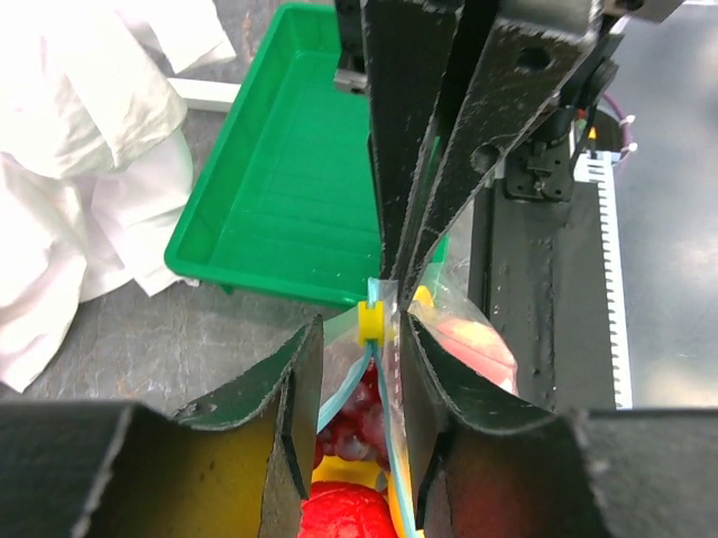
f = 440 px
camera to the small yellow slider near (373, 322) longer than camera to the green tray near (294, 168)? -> no
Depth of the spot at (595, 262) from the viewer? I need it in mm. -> About 438 millimetres.
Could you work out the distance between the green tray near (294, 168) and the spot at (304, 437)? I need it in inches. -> Roughly 17.0 inches.
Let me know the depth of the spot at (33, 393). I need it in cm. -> Close to 40.4 centimetres.
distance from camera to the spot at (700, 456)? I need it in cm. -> The camera is 3.1 centimetres from the spot at (700, 456).
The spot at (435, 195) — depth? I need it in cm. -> 13.6 centimetres, roughly.
